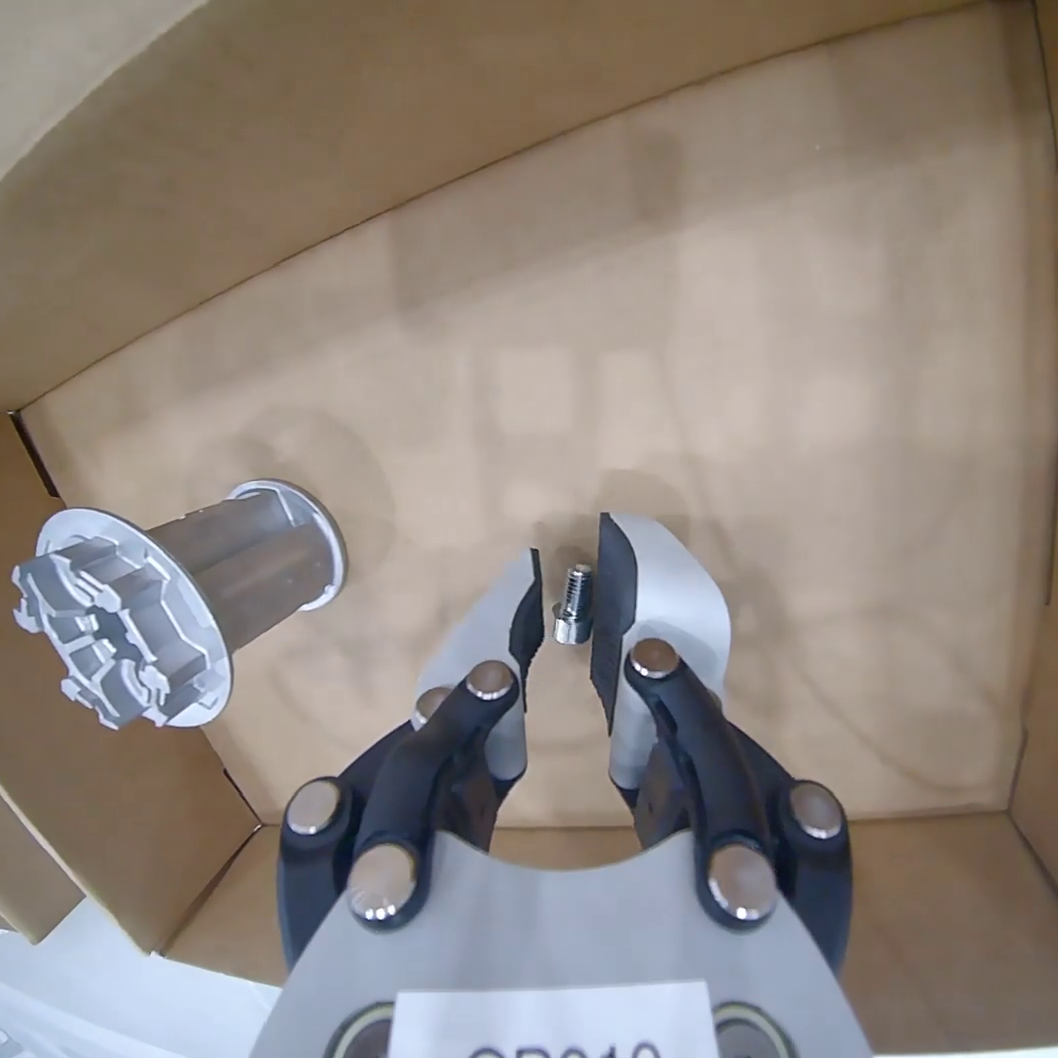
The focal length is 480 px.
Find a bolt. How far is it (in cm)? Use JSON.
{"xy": [571, 615], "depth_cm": 12.5}
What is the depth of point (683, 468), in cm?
13.0
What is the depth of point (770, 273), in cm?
11.0
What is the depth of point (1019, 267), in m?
0.098
